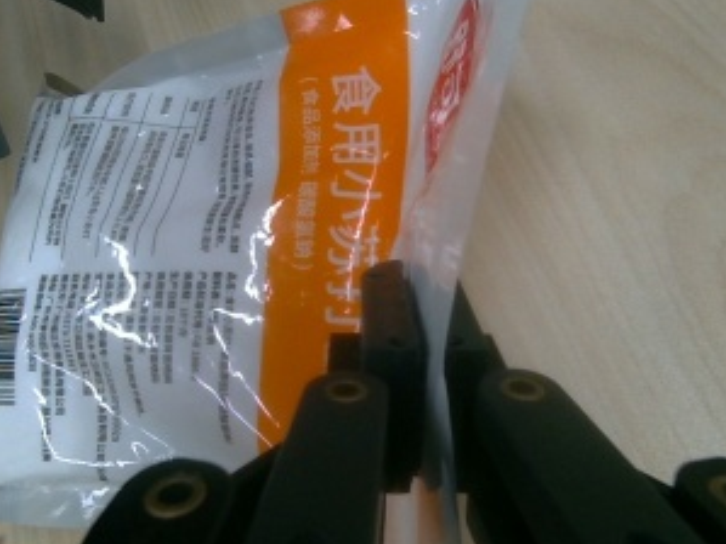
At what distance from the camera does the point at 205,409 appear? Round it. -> 0.13m
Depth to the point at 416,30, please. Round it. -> 0.14m
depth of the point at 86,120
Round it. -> 0.16m
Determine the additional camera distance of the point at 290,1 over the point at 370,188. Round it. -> 0.05m
